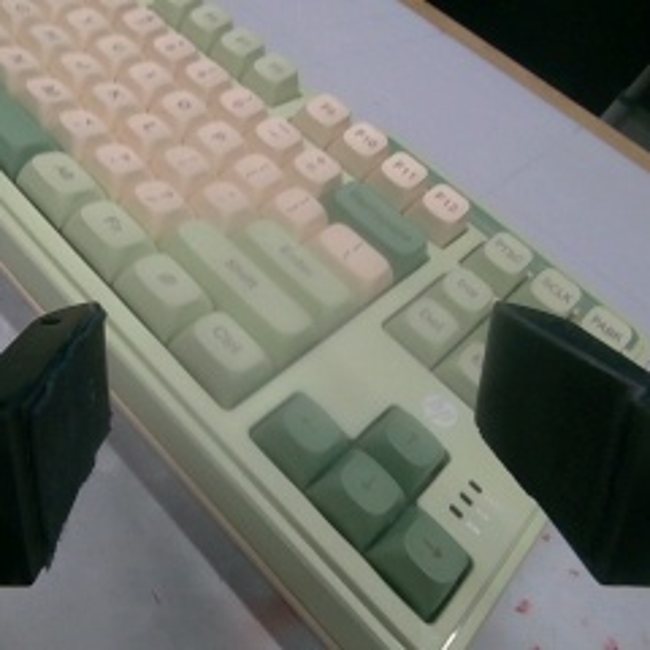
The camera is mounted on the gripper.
<question>How much jaw opening does the Ctrl key located at <218, 353> require in centimetres? Roughly is fine.</question>
<answer>~2 cm</answer>
<question>Given the keyboard and the Ctrl key located at <218, 353>, return the one closer to the camera.</question>
<answer>The Ctrl key</answer>
